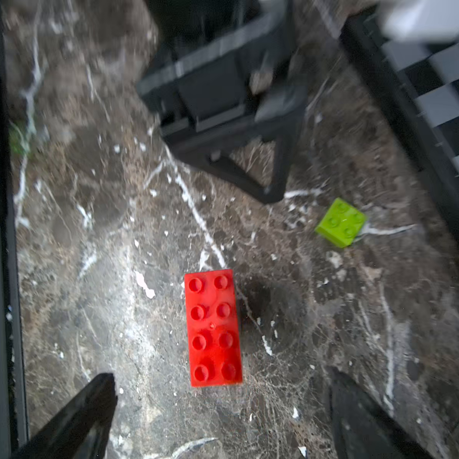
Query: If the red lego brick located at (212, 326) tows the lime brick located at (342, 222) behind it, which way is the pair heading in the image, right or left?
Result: left
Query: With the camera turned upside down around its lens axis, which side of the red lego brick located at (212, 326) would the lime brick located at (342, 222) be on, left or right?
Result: left
